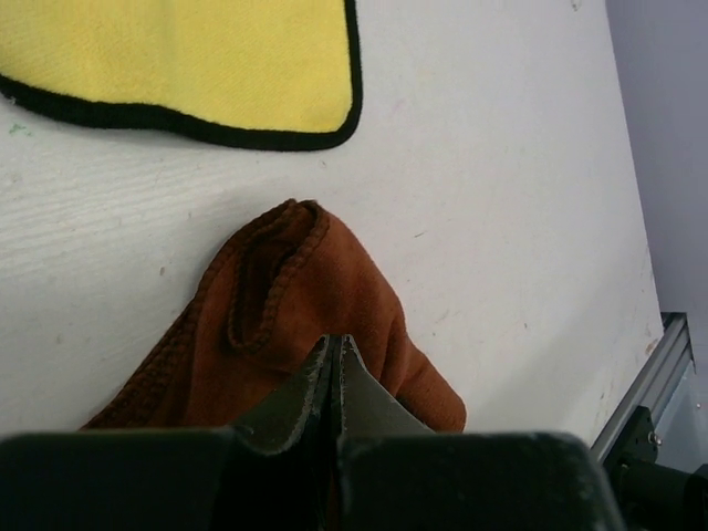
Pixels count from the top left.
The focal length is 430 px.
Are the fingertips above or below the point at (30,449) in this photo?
above
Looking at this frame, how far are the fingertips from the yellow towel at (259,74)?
around 14.2 cm
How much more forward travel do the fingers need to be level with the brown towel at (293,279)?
around 3.4 cm
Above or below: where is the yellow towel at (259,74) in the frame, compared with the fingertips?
above
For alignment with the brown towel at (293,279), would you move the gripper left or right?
left
